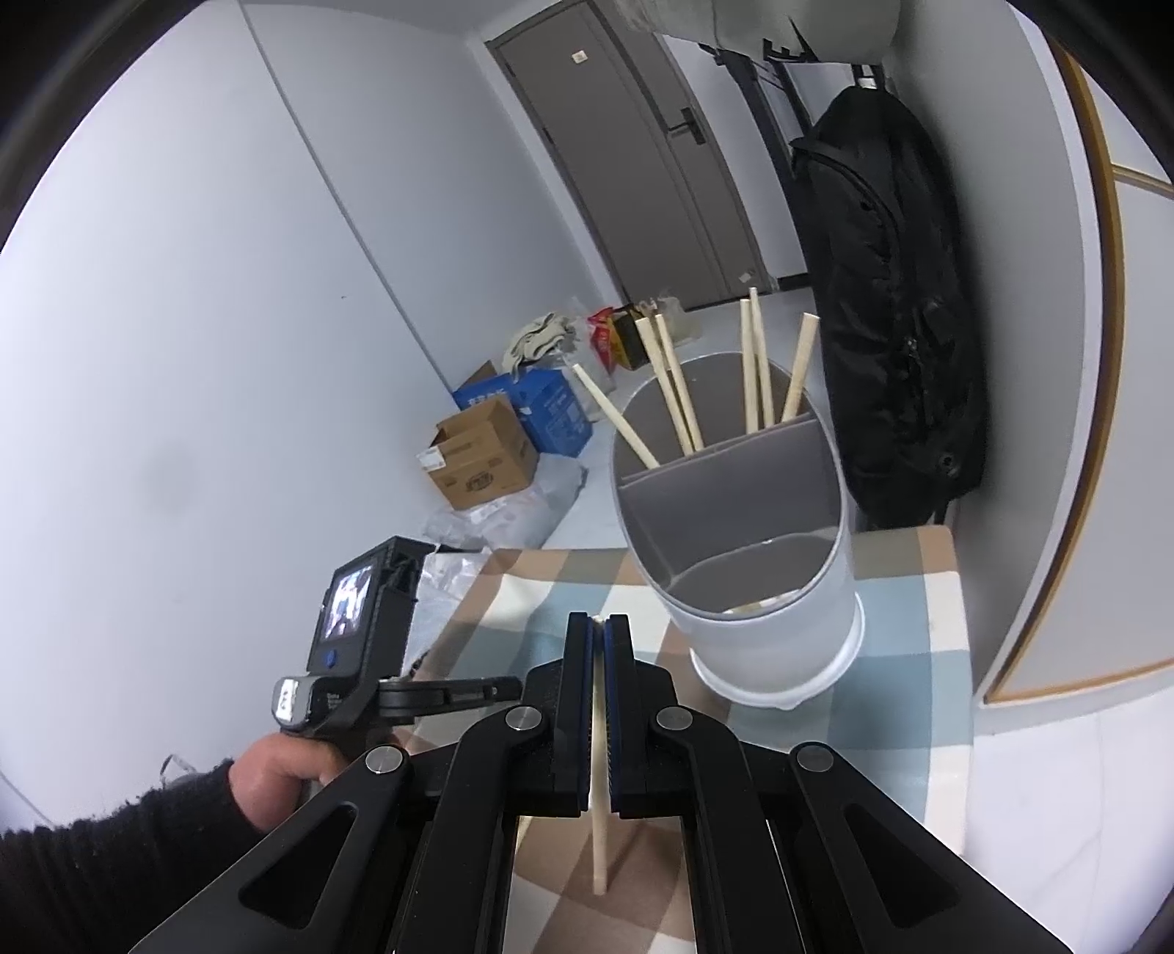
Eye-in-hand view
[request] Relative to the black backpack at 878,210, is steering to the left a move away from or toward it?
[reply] Away from.
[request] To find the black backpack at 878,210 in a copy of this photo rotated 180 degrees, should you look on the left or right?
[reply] Left.
